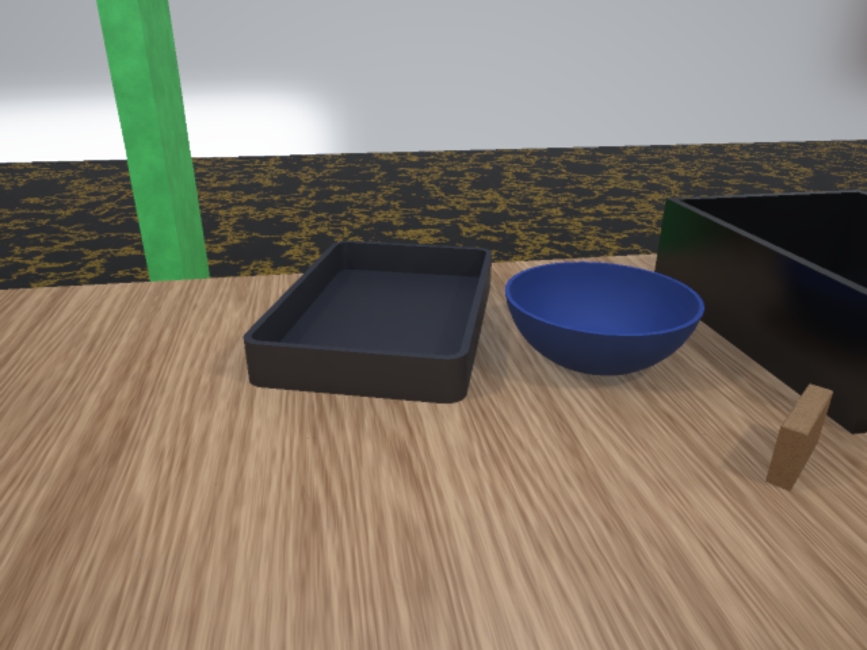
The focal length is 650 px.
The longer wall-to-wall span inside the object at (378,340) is 21.0 cm.
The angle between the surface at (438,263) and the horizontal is 90 degrees.
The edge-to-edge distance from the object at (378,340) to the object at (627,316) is 2.1 cm.
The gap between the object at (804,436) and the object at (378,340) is 17.6 cm.
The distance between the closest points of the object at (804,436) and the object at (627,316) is 7.3 cm.
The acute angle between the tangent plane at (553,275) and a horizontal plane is 74 degrees.
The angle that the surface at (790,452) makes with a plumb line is 0 degrees.
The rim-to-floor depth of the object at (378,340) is 2.7 cm.
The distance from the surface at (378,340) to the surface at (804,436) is 27.8 cm.
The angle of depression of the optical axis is 25 degrees.
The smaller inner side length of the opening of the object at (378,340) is 13.8 cm.
